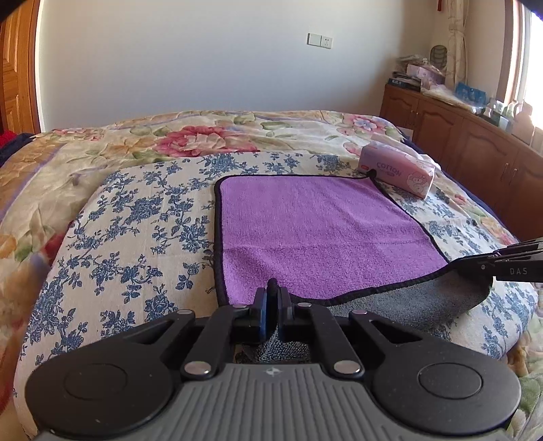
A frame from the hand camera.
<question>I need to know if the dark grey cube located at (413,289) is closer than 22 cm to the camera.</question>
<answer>not in this picture</answer>
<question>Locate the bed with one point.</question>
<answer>(136,217)</answer>
